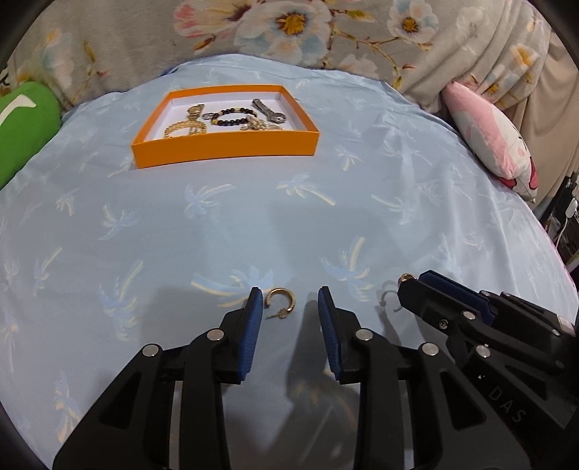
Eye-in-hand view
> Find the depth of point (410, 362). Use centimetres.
Roughly 6.4 centimetres.
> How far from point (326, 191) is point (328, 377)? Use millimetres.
Roughly 159 millimetres.
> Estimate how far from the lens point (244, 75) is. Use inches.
Roughly 13.7 inches.
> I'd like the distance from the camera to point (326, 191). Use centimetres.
Roughly 20.6 centimetres.
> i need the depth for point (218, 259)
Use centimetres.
Roughly 14.2 centimetres.
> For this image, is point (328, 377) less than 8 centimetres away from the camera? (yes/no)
No.
